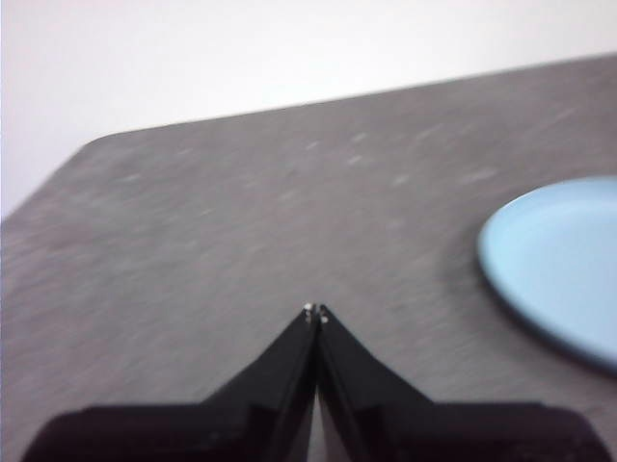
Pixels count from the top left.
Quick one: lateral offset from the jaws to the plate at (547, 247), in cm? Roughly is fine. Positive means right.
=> +18
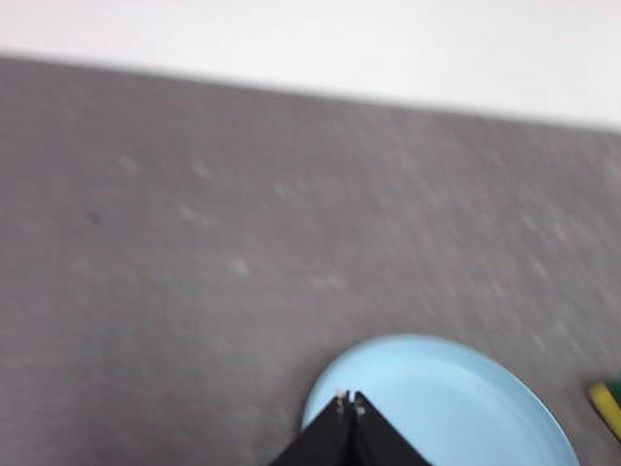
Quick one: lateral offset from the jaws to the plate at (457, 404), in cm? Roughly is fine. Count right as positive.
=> +8
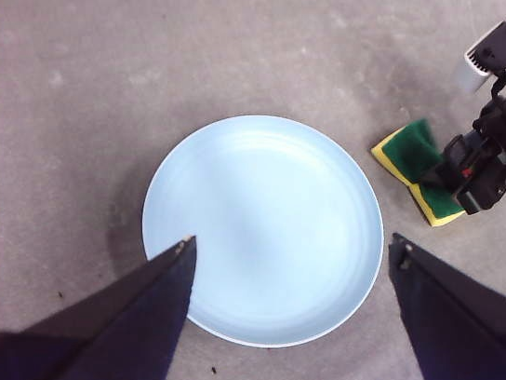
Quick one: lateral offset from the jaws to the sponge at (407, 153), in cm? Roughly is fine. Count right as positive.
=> +11
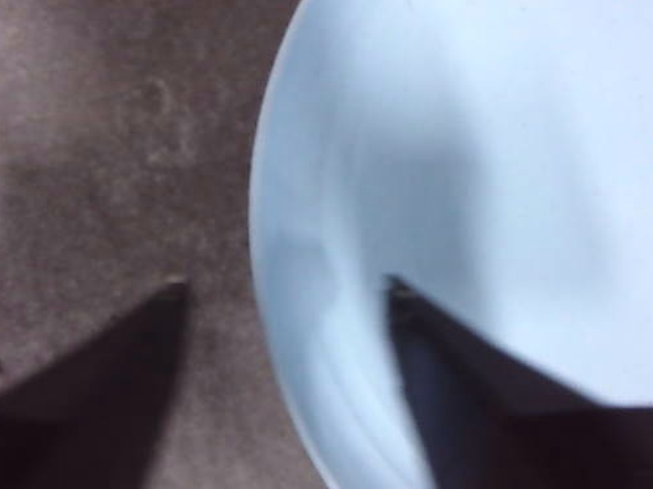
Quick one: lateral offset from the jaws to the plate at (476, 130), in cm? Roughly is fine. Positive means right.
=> +5
